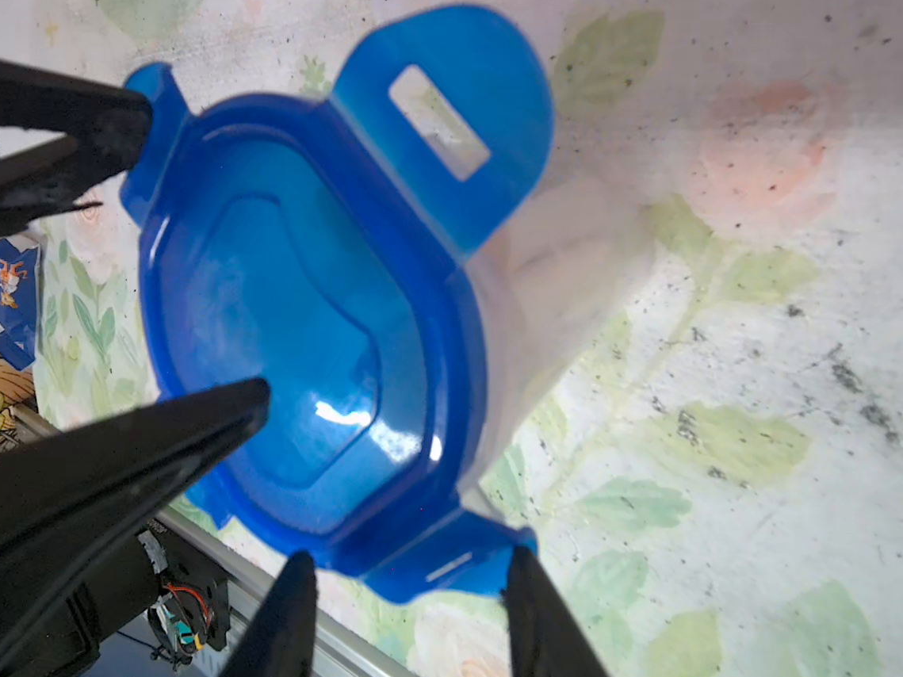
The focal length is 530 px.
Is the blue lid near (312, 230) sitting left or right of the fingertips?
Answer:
left
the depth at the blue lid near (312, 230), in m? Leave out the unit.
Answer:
0.103
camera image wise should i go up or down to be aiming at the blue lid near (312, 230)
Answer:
up
